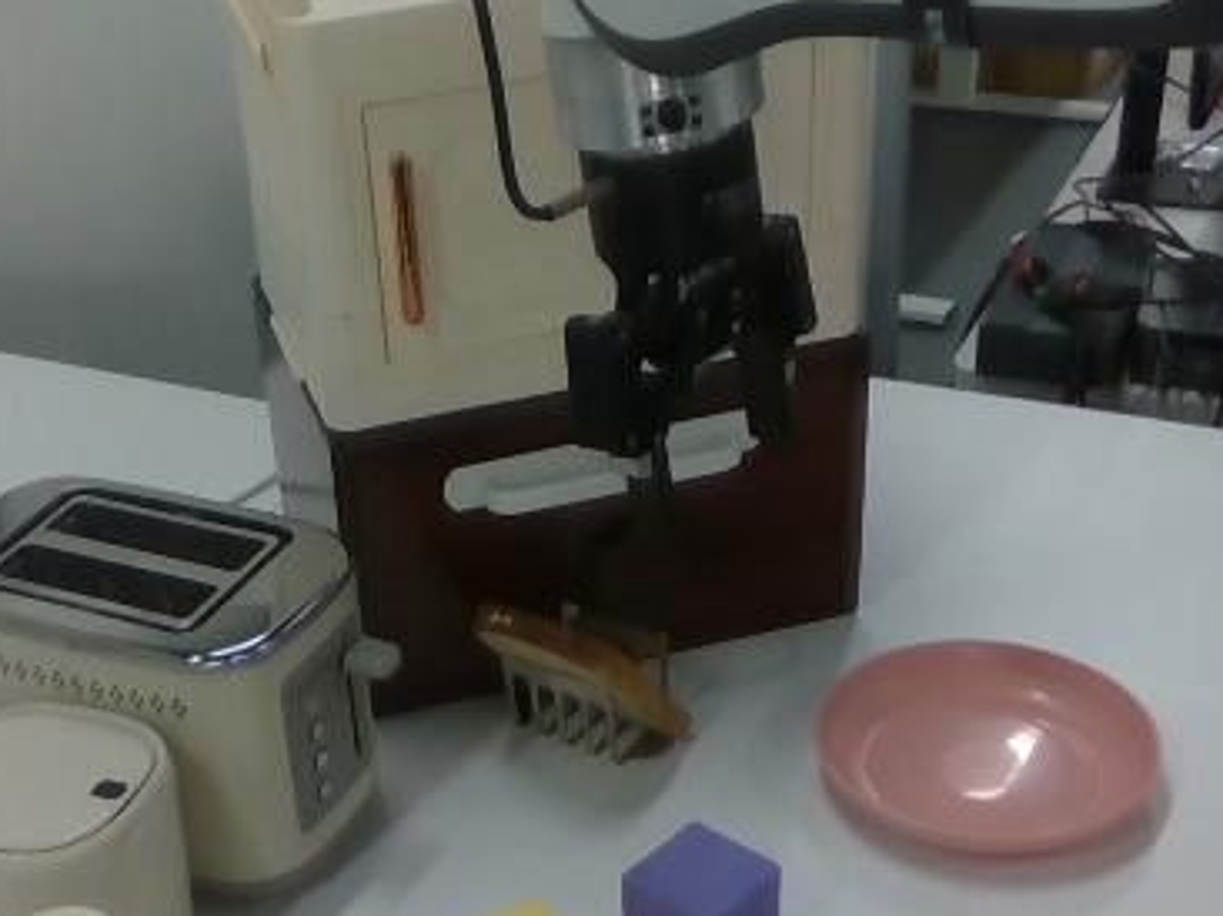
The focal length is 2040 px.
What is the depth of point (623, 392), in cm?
87.3
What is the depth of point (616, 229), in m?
0.874
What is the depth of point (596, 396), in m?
0.879
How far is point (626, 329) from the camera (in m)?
0.867
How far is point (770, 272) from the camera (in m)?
0.950
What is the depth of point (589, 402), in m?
0.889
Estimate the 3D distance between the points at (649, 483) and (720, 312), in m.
0.083
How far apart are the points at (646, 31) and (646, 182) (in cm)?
14.7
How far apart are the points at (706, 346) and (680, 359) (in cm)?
2.7
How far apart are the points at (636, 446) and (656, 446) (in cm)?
1.4
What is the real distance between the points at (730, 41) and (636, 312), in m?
0.192
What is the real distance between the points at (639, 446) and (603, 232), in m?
0.094
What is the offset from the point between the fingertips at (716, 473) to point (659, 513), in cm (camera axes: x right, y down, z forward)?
-3.1, 2.0, -3.7
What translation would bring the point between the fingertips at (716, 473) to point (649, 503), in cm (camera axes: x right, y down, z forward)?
-3.6, 1.6, -4.2
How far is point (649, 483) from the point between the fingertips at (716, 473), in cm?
5.9
